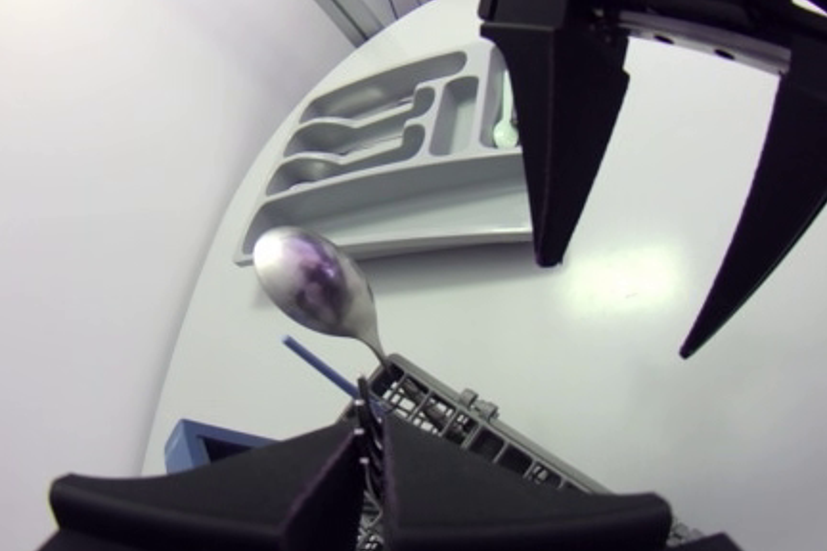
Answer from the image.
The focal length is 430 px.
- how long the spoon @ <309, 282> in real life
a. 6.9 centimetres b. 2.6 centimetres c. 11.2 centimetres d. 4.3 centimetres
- a
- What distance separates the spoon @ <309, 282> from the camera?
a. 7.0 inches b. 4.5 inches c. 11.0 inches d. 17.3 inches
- a
